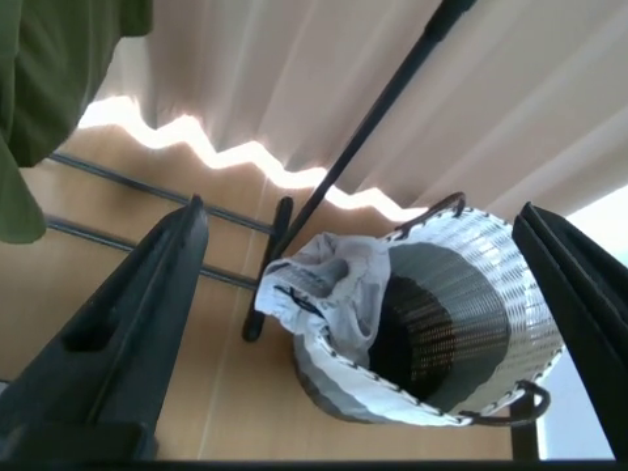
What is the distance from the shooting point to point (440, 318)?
1.015 metres

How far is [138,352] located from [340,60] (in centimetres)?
80.4

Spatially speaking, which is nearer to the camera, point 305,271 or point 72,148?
point 305,271

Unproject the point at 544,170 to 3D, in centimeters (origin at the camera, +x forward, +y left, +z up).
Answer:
(108.8, -61.2, 17.1)

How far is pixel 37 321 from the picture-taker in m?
0.826

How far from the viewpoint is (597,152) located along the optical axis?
0.998 meters

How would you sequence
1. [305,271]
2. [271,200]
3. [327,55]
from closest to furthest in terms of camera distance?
[305,271], [327,55], [271,200]

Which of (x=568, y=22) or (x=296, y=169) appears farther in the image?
(x=296, y=169)

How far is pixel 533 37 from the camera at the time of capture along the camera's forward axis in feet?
2.427

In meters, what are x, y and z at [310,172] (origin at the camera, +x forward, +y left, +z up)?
(1.156, 0.006, 0.171)

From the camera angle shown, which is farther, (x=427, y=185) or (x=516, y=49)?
(x=427, y=185)

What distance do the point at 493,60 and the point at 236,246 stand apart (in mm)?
683

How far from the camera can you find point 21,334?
81.0cm

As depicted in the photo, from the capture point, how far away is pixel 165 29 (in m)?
0.792

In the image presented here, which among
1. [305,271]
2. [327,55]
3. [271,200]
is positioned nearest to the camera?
[305,271]

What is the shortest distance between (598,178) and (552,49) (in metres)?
0.484

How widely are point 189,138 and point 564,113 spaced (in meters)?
0.879

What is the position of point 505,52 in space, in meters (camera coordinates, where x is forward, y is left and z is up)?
(0.776, -0.361, 0.343)

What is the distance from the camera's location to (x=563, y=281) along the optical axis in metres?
0.137

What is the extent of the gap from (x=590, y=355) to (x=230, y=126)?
986 mm

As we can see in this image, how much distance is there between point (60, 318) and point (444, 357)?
0.825m

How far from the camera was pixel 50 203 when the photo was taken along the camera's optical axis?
905 mm

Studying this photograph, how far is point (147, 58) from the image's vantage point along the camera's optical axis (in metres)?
0.853
